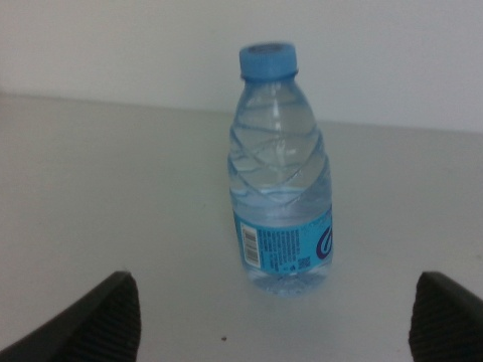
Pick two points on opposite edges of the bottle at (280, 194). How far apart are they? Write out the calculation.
Actual size ≈ 16.1 cm
Endpoints: (268, 43), (289, 293)
Size in pixels = sqrt((289 - 268)^2 + (293 - 43)^2) = 251 px
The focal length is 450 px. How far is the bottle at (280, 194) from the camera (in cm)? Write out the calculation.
Distance = focal length * actual size / size in pixels = 450 * 16.1 / 251 = 28.9 cm
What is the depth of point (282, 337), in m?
0.278
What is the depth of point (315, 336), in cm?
27.7
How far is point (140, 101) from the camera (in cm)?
64.1
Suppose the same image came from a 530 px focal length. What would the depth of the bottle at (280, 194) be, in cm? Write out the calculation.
Distance = focal length * actual size / size in pixels = 530 * 16.1 / 251 = 34.0 cm
